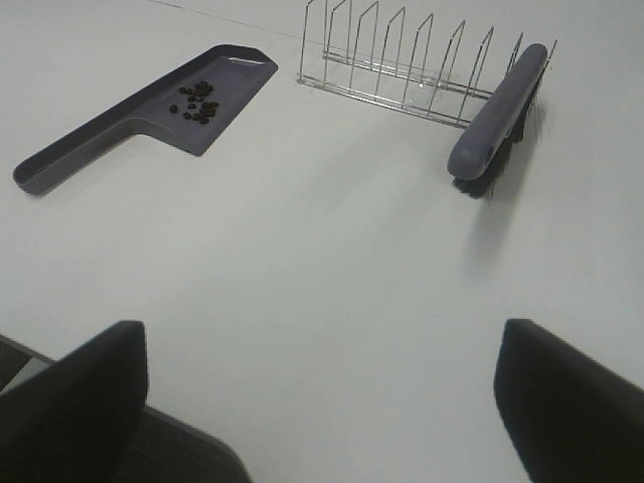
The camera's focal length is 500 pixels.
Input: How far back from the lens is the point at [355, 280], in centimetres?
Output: 44.6
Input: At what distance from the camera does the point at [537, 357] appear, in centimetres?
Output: 10.2
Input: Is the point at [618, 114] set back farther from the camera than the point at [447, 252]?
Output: yes
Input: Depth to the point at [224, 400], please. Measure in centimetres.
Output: 36.3
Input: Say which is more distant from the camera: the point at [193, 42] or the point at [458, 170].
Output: point at [193, 42]
